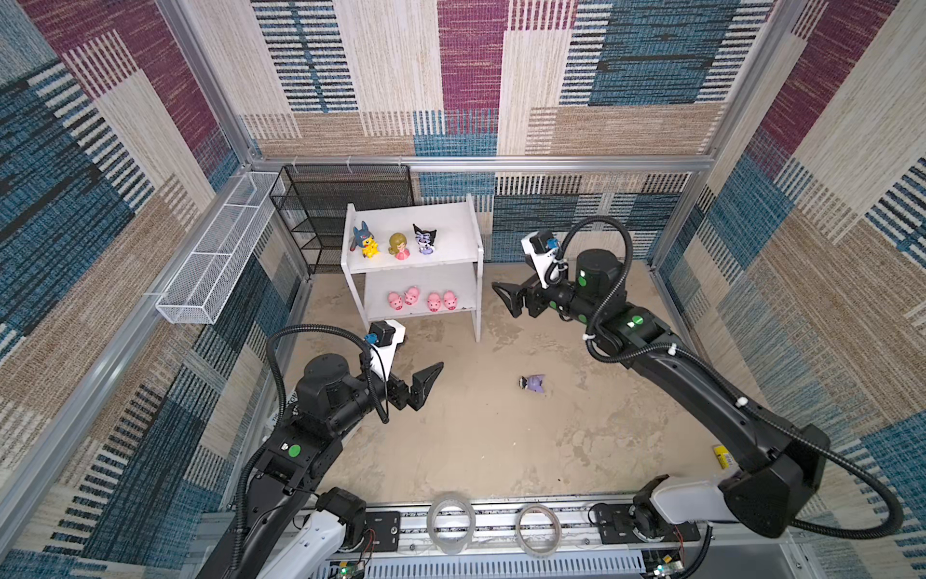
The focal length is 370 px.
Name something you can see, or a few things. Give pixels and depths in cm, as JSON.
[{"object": "yellow blue pokemon toy", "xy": [363, 239], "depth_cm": 74.9}, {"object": "olive green figure toy", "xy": [397, 240], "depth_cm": 75.3}, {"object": "black purple bat toy", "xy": [425, 238], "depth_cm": 74.9}, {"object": "white wire mesh basket", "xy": [197, 291], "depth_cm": 71.7}, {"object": "black wire mesh rack", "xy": [314, 199], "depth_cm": 106.4}]
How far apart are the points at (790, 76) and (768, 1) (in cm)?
15.3
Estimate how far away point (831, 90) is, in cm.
65.4
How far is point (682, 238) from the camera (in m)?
1.13
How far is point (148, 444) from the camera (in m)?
0.65
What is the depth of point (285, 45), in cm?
76.1
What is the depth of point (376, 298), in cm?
93.2
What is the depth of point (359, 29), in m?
0.74
